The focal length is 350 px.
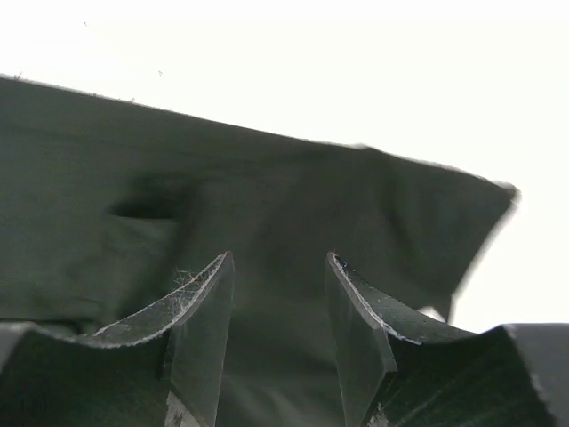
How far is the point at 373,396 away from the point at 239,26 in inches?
6.73

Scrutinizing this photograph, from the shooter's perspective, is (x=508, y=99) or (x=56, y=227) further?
(x=508, y=99)

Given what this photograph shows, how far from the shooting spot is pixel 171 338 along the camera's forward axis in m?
0.070

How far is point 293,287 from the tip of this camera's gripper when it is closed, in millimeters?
58

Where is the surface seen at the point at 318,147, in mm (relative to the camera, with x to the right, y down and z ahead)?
(20, -37, 190)

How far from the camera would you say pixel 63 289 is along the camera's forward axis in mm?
177

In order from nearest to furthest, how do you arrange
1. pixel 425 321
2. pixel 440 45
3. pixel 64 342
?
pixel 64 342, pixel 425 321, pixel 440 45

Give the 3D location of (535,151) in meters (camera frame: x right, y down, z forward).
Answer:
(0.162, -0.040, 0.221)

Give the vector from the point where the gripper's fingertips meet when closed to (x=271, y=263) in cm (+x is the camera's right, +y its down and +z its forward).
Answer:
(-0.4, 0.7, 4.8)

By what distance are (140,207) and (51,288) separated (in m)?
0.061

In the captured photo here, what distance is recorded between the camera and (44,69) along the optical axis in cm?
16.0

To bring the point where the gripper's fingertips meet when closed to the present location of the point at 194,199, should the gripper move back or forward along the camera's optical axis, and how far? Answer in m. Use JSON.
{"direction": "forward", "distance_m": 0.032}

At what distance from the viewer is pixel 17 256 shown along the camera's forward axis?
169 millimetres

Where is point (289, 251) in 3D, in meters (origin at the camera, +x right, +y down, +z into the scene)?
(0.004, 0.021, 0.198)

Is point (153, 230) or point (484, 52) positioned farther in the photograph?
point (484, 52)

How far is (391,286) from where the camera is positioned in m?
0.217

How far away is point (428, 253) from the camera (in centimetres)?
21.7

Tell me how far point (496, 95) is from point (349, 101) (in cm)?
9.5

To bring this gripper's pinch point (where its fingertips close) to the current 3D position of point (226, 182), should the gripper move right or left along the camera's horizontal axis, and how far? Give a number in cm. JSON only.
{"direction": "left", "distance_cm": 2.8}

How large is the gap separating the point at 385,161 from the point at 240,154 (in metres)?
0.084

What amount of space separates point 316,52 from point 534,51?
0.450ft

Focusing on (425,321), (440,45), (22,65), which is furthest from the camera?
(440,45)

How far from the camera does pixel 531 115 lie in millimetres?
215

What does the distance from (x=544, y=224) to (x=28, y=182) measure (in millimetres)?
308

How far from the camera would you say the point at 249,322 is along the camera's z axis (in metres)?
0.201

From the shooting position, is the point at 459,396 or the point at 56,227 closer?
the point at 459,396

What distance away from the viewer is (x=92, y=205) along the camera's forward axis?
6.81 inches
